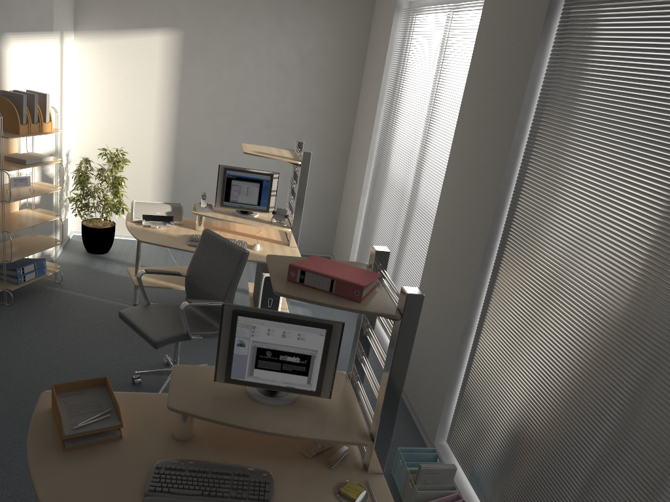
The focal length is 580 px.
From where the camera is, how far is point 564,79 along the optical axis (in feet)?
9.51

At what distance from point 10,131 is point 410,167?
319 cm

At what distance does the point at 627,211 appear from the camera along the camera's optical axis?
2394 mm

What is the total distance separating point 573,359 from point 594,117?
1107 mm

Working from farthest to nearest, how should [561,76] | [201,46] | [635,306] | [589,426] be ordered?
1. [201,46]
2. [561,76]
3. [589,426]
4. [635,306]

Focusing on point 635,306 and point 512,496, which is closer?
point 635,306

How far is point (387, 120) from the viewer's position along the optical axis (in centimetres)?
564

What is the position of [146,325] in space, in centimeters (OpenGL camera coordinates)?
(-120, -47, -370)

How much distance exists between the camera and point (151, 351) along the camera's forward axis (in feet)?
14.6

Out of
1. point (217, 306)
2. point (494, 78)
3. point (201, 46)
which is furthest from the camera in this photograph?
point (201, 46)

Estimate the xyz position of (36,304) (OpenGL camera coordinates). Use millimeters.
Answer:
(-2489, -444, -4836)

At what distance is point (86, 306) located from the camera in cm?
494

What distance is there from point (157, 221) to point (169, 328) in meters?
1.60

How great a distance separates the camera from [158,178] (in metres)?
6.43

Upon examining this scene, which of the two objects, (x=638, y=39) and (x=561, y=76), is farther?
(x=561, y=76)

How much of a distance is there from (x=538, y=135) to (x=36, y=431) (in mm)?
2758

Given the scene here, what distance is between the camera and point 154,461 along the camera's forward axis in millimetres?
2304

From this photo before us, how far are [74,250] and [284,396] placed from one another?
4317 mm

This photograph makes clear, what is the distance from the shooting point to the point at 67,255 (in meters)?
5.87

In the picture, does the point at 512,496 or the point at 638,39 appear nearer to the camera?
the point at 638,39

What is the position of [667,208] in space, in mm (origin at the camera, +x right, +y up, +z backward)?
(1252, 161, -2184)

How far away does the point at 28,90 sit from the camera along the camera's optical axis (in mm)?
4706

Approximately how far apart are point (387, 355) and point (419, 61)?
333cm
